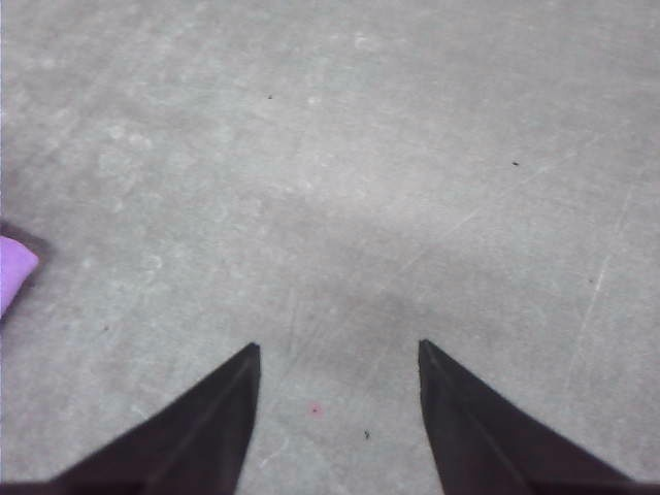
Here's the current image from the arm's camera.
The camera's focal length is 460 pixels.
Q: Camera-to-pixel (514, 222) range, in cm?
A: 37.6
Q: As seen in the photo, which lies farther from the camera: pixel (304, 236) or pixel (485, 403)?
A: pixel (304, 236)
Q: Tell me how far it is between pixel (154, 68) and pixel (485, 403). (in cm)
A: 45.0
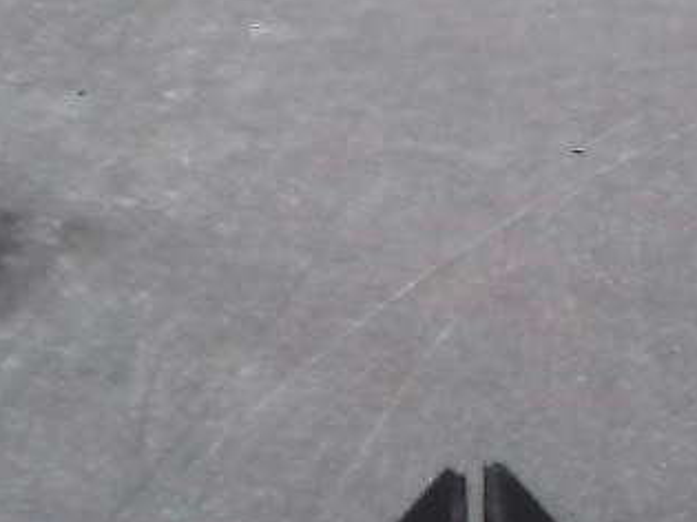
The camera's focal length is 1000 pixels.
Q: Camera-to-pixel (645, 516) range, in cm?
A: 26.6
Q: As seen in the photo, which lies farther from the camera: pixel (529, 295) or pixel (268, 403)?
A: pixel (529, 295)
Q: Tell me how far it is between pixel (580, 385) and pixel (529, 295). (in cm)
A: 5.0
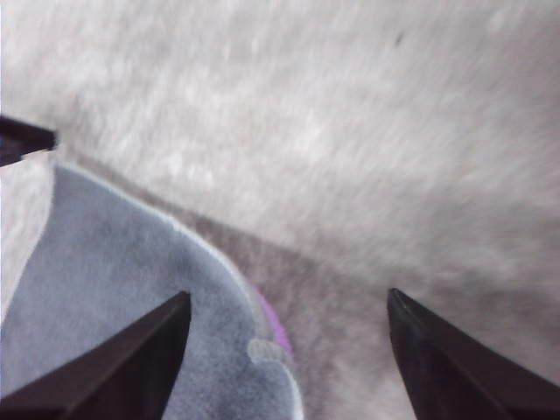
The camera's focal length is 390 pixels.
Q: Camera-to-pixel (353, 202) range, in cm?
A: 16.2
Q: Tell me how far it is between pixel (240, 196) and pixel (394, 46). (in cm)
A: 9.8
